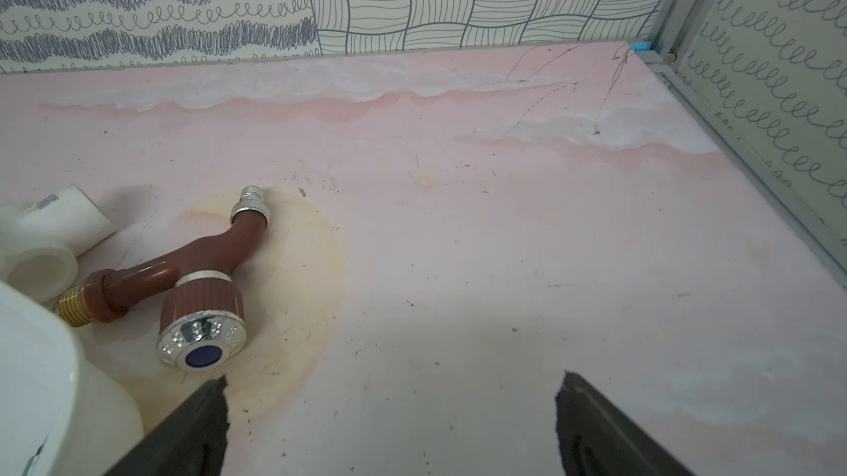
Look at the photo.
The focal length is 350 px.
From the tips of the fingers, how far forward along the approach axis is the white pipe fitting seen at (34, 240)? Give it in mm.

102 mm

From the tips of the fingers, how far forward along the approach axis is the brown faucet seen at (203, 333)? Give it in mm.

52 mm

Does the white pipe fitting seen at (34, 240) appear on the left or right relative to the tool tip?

left

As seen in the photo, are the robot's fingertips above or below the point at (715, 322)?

below

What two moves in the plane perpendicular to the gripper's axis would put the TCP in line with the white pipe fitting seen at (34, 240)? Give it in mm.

202 mm left; 22 mm down

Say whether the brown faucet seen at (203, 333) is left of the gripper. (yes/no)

yes

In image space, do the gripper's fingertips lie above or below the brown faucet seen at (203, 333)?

below

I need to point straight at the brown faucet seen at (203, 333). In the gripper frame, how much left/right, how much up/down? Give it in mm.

85 mm left; 36 mm down

